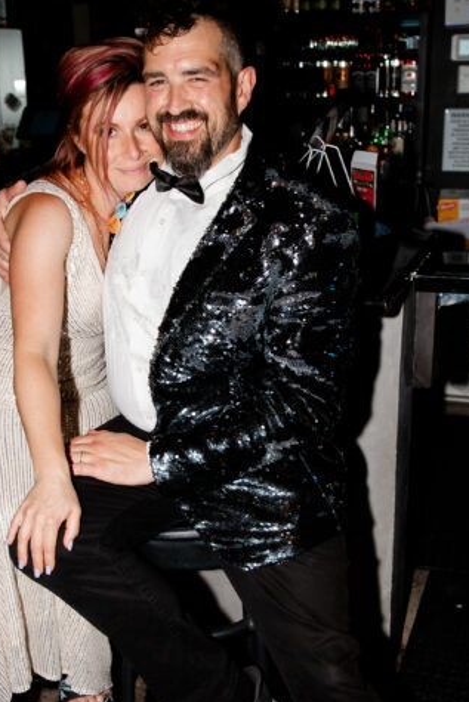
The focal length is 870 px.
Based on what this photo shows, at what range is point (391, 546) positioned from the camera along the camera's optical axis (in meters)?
2.35

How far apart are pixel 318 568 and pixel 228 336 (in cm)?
45

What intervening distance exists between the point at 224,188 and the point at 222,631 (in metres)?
1.05

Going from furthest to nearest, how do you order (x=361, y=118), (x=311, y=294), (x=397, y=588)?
(x=361, y=118) → (x=397, y=588) → (x=311, y=294)

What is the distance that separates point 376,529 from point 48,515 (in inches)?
41.3

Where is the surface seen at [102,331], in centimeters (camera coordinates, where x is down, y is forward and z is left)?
(-4, 199, 30)

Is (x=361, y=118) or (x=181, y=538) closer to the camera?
(x=181, y=538)

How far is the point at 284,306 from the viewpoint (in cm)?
154

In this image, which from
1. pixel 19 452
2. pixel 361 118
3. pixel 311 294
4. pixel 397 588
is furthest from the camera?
pixel 361 118

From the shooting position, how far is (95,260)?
1.85m

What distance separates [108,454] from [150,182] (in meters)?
0.58

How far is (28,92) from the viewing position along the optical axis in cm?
905

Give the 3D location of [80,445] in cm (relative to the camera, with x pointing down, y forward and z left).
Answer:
(18, 168, 30)

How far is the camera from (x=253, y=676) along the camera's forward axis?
5.99ft

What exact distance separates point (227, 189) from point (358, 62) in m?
5.01

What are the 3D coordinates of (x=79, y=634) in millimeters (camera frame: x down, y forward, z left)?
(658, 2022, 360)

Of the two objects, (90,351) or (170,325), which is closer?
(170,325)

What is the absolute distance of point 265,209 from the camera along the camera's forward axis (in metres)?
1.56

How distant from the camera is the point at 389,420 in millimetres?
2242

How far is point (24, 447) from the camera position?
1.89 meters

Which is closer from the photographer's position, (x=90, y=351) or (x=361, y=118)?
(x=90, y=351)

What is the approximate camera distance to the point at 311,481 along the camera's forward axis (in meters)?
1.55

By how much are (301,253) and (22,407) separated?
60cm
